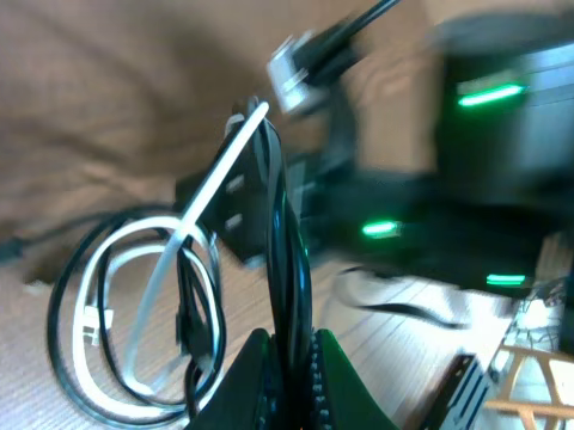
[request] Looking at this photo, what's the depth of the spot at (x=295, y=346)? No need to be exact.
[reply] 9 centimetres.
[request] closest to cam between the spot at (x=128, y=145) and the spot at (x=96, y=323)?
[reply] The spot at (x=96, y=323).
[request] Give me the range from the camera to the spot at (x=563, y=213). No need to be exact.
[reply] 14 centimetres.
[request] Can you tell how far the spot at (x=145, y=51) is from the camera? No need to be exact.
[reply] 35 centimetres.
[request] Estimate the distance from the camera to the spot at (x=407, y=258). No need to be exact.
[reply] 18 centimetres.
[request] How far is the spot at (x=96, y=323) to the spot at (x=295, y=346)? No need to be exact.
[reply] 24 centimetres.
